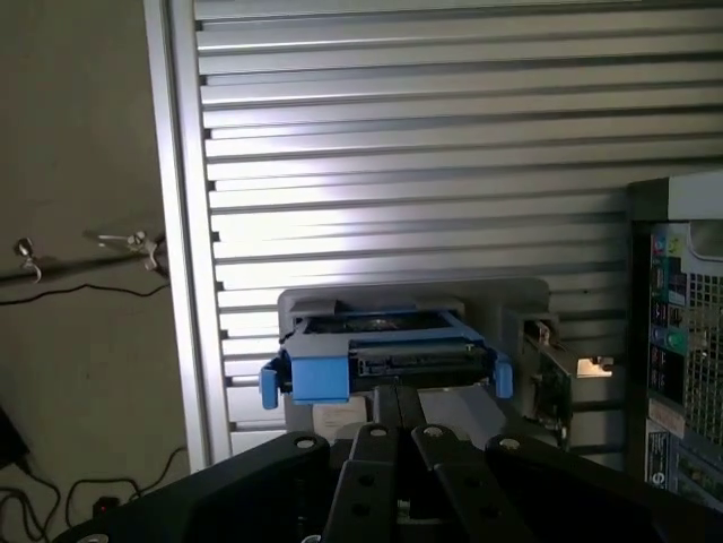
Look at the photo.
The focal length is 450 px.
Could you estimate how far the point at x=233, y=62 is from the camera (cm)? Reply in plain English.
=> The range from the camera to the point at x=233, y=62 is 34.0 cm.
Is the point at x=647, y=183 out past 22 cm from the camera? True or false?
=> True
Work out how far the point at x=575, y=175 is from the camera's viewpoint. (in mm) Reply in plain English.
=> From the viewpoint of this photo, the point at x=575, y=175 is 349 mm away.
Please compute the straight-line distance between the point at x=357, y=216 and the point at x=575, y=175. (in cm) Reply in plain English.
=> In the real scene, the point at x=357, y=216 and the point at x=575, y=175 are separated by 17.5 cm, point to point.
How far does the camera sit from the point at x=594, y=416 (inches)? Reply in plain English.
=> In camera coordinates, the point at x=594, y=416 has a depth of 14.6 in.
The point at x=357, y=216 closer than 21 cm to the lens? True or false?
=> False
